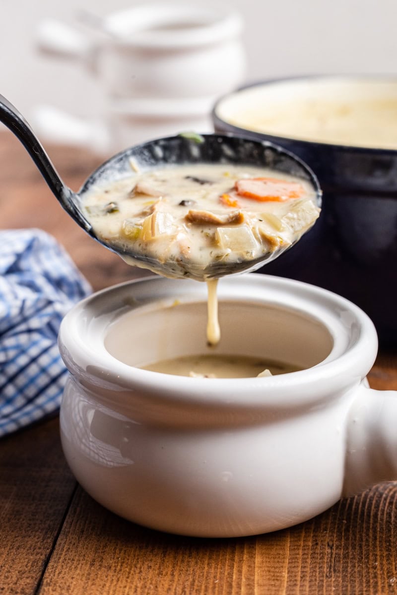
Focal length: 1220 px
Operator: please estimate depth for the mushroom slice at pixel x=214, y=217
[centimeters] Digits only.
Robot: 43.9
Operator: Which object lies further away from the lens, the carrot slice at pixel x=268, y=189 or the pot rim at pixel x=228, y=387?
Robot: carrot slice
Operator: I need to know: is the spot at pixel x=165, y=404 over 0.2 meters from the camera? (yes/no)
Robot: yes
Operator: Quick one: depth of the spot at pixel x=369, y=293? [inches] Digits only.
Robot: 21.1
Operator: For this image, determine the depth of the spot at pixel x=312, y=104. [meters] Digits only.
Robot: 0.644
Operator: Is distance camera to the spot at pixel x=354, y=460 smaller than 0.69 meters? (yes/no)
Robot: yes
